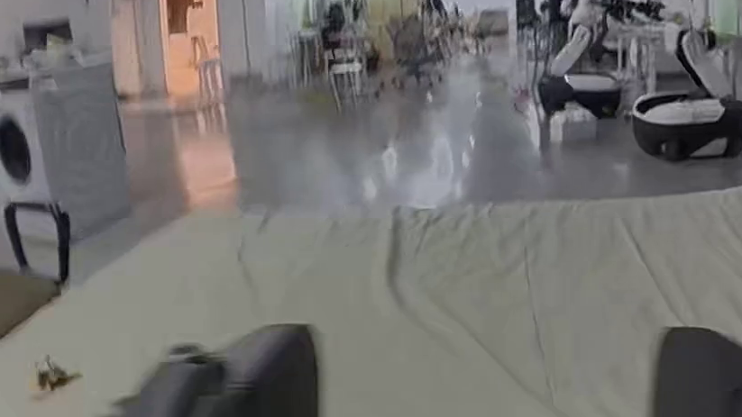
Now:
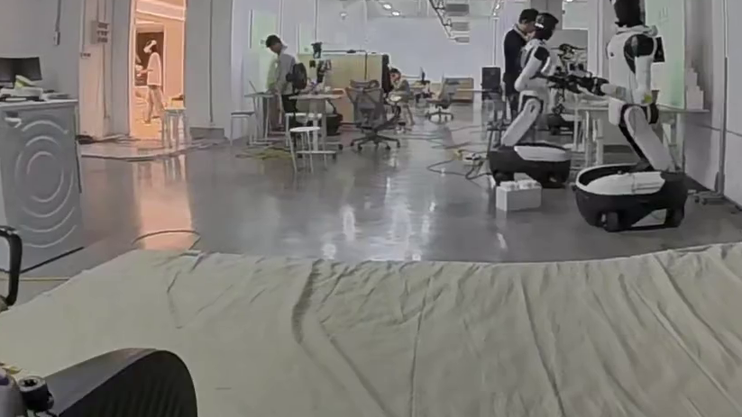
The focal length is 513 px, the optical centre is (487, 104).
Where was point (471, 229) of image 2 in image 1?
[520, 163]
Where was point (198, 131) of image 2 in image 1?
[236, 79]
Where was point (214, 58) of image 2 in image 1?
[247, 4]
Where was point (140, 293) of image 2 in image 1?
[205, 260]
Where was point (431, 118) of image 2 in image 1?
[468, 50]
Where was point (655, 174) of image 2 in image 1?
[715, 102]
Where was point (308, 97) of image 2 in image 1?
[347, 36]
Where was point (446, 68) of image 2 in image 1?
[480, 0]
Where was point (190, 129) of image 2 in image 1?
[228, 77]
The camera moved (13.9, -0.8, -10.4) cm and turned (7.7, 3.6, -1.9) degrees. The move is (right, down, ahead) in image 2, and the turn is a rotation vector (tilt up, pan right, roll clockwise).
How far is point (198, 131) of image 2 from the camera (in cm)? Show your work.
Same point in image 1: (236, 79)
Lens distortion: too large to triangulate
Estimated depth ≈ 662.4 cm
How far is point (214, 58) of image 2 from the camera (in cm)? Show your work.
Same point in image 1: (247, 4)
Lens distortion: too large to triangulate
Estimated depth ≈ 669.2 cm
